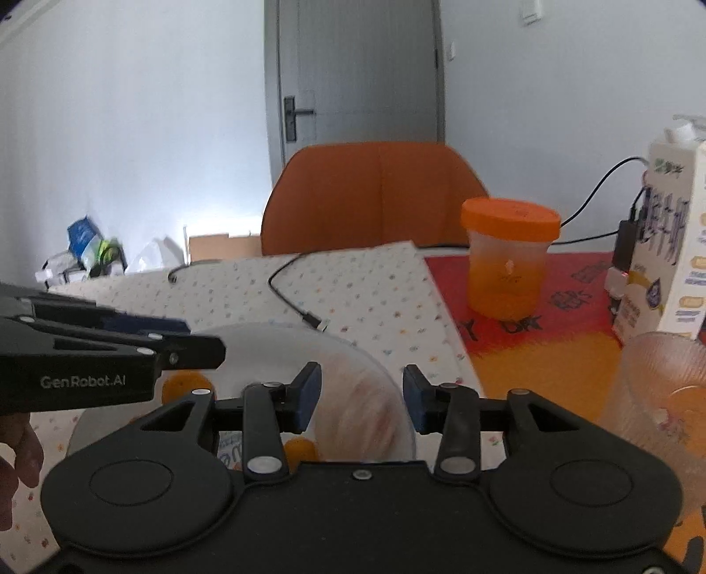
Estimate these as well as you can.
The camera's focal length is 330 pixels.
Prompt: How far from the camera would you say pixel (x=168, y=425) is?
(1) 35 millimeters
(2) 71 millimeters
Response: 2

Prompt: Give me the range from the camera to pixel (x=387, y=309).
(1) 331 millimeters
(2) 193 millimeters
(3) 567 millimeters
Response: 1

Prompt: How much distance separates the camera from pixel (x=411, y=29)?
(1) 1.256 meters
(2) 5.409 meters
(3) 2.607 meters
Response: 1

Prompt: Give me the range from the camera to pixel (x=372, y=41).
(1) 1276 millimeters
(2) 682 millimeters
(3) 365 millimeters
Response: 1

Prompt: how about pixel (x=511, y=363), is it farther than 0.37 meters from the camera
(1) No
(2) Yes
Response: 1

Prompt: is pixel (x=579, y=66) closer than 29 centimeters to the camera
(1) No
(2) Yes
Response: 1

